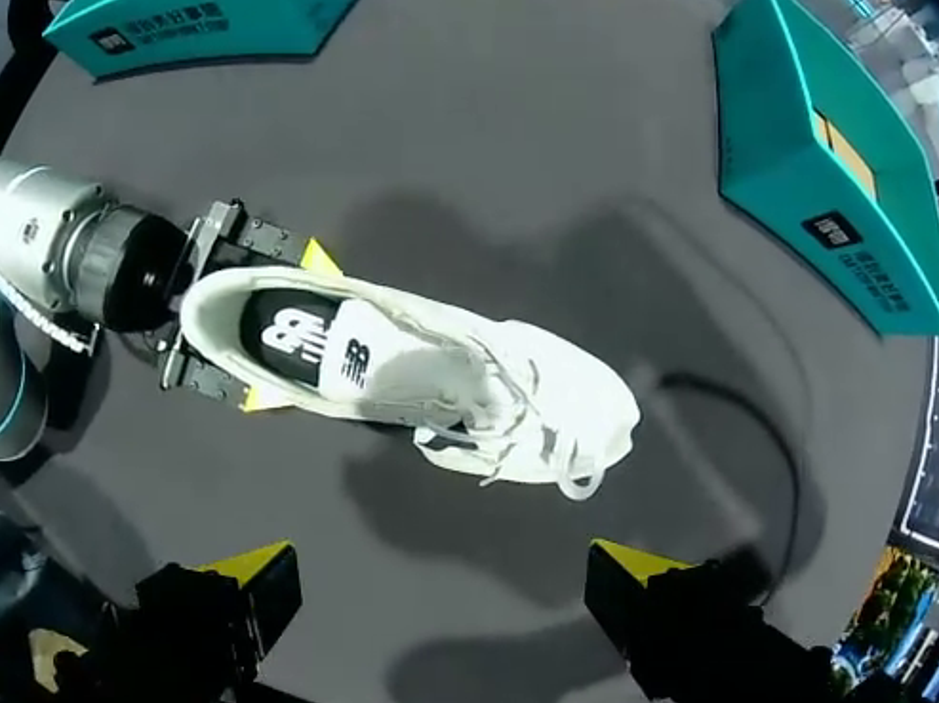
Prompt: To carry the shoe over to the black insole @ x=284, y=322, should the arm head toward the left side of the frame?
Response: yes

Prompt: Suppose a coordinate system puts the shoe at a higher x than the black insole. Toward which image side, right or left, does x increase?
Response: right

